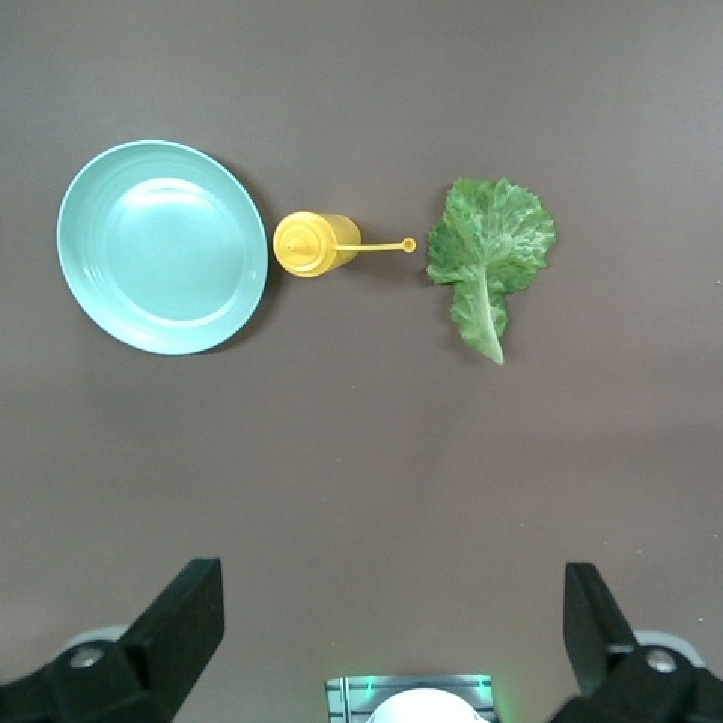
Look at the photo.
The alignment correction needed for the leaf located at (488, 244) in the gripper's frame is 6.3 centimeters to the right and 12.6 centimeters up.
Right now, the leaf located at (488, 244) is 42.5 centimeters from the gripper tips.
